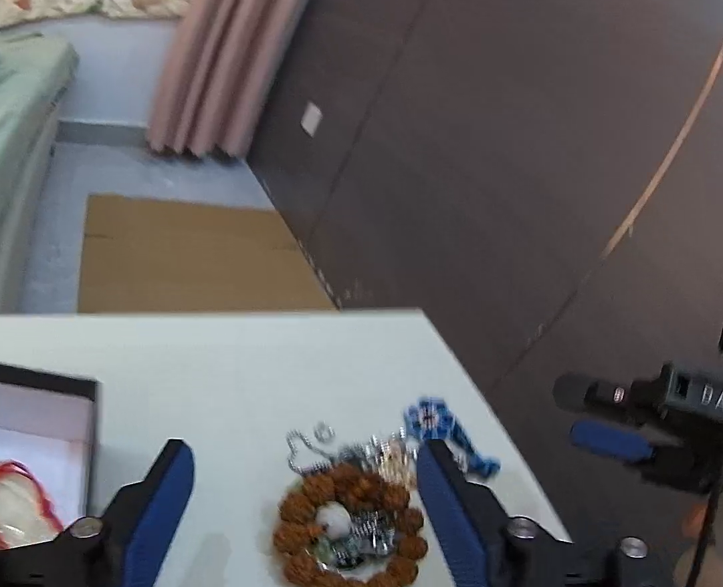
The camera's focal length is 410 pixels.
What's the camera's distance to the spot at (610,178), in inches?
That's 22in.
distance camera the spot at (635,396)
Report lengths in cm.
Around 15cm.
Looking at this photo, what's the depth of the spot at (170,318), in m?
0.27m or so.
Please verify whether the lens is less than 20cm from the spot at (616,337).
no
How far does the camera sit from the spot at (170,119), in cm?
It's about 127cm away.
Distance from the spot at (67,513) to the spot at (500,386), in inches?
Somewhere around 28in.
